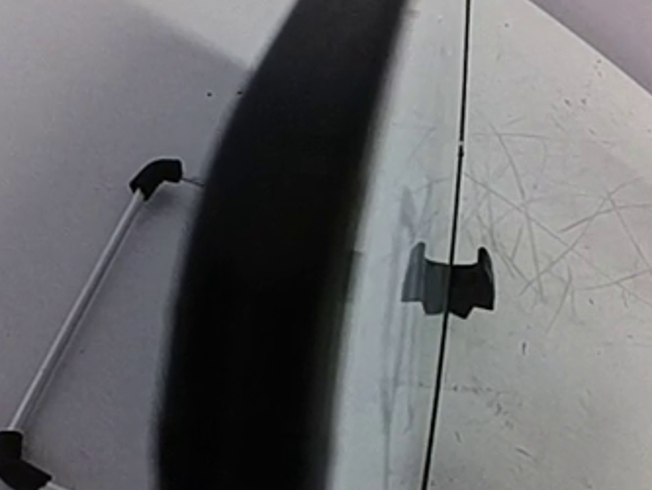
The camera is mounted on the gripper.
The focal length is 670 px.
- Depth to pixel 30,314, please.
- 23.9 cm from the camera.
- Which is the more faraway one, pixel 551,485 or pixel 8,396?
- Pixel 551,485.
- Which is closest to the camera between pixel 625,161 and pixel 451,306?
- It looks like pixel 451,306 is nearer.
